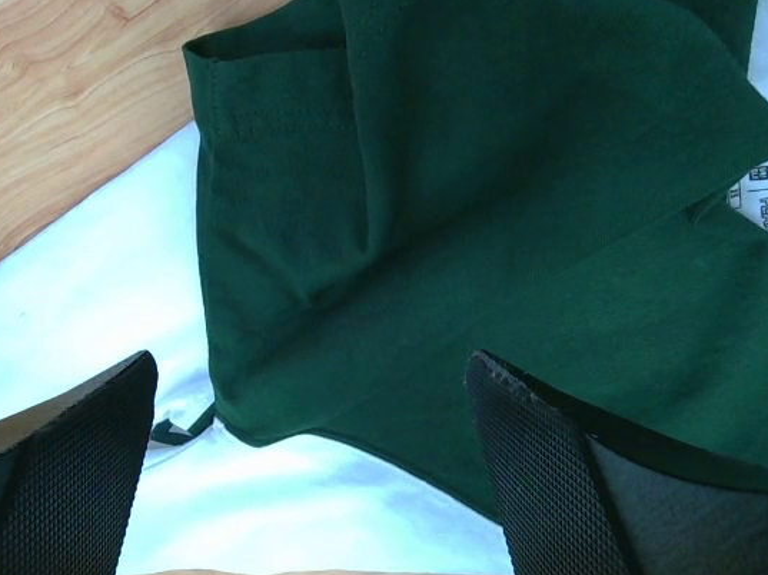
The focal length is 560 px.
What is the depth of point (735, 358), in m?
0.183
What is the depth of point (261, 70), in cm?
17.6
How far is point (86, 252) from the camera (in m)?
0.249
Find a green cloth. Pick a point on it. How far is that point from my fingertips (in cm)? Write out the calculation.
Where the fingertips would meet: pixel (312, 365), depth ≈ 14.9 cm
Green cloth: pixel (464, 155), depth ≈ 16.9 cm
Forward = object depth - fingertip depth = 16.9 - 14.9 = 2.0 cm
Right of the fingertips ≈ 4.6 cm
Down from the fingertips ≈ -6.1 cm
Distance = √(forward² + right² + down²) = √(2.0² + 4.6² + (-6.1)²) = 7.9 cm
